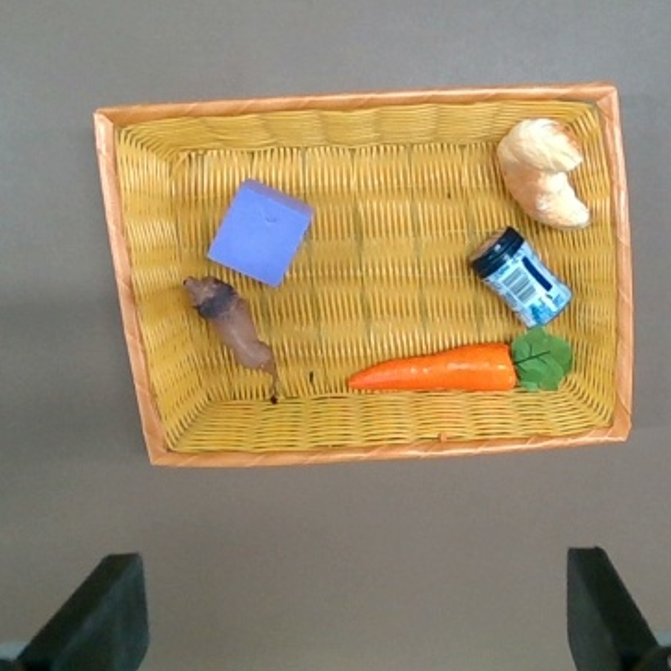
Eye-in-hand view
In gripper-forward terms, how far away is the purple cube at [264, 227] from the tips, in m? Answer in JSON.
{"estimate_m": 0.396}
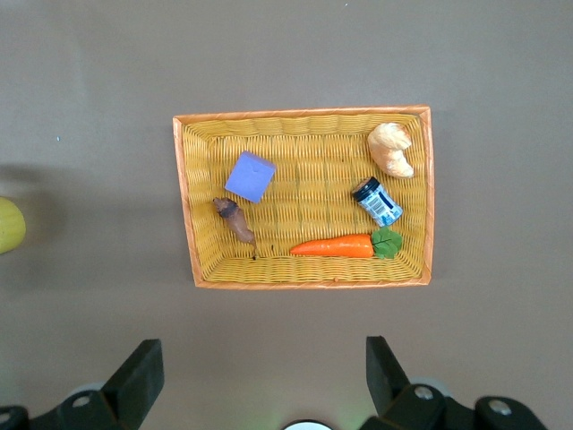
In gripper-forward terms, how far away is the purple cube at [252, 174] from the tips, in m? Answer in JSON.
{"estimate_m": 0.392}
